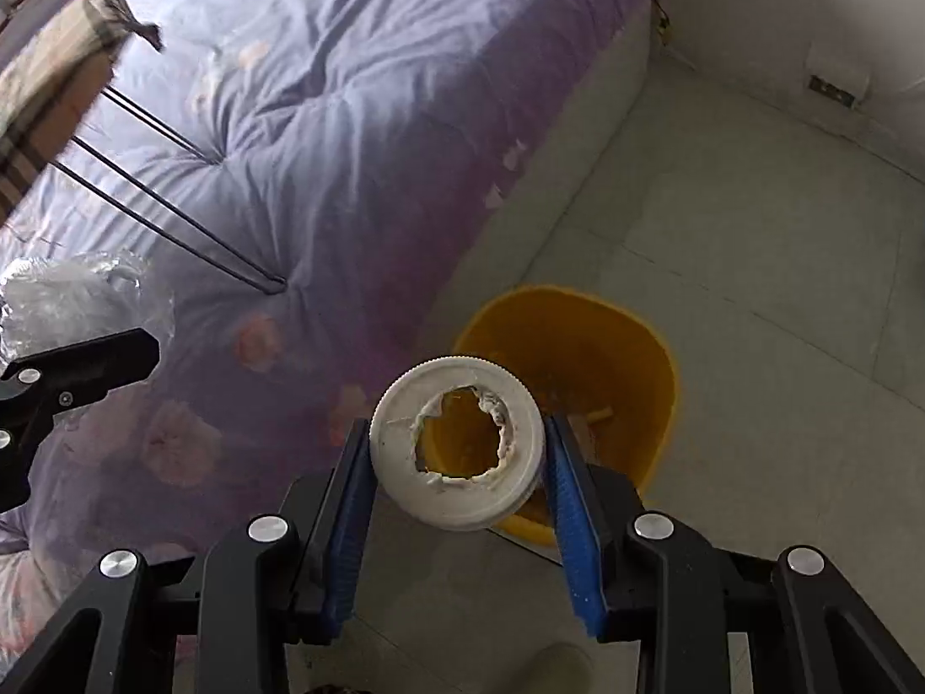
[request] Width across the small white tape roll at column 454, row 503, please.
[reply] approx. 3.8 centimetres
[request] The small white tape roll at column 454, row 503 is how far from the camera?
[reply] approx. 10.5 centimetres
